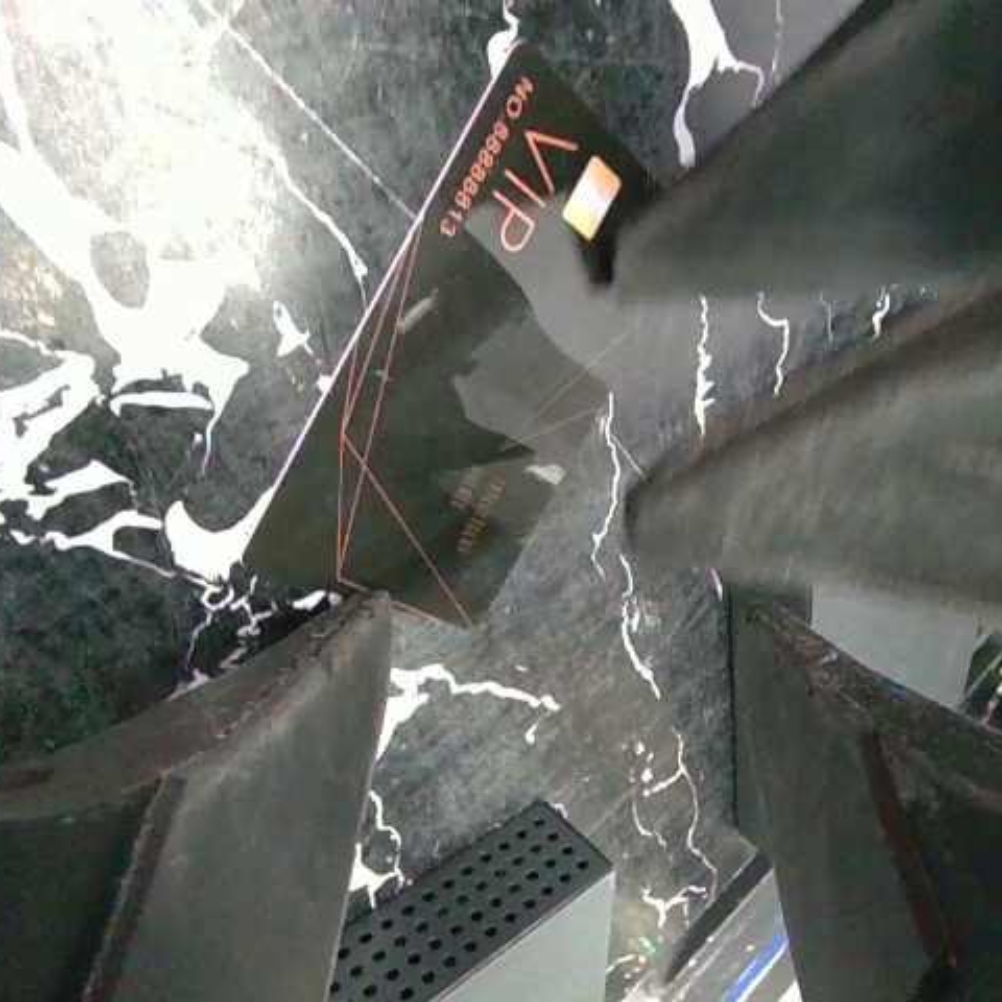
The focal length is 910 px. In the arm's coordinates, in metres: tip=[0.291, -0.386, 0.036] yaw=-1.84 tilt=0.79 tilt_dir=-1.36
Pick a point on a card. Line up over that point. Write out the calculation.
Card: pixel (437, 447)
Spot straight below the gripper: (477, 560)
Gap right in the picture ≈ -0.007 m
Gap up in the picture ≈ 0.025 m
Picture right, in the arm's axes = (cos(yaw), sin(yaw)) = (cos(-1.84), sin(-1.84)) = (-0.266, -0.964)
Picture up, in the arm's axes = (-sin(yaw), cos(yaw)) = (0.964, -0.266)
Move = gap right × picture right + gap up × picture up = -0.007 × (-0.266, -0.964) + 0.025 × (0.964, -0.266) = (0.026, 0.000) m
Goal = tip + move = (0.291, -0.386) + (0.026, 0.000) = (0.317, -0.386) m
Distance to move = √(0.026² + 0.000²) = 0.026 m
Lined up before the move (within 0.02 m)? 0.026 ≥ 0.02, so no
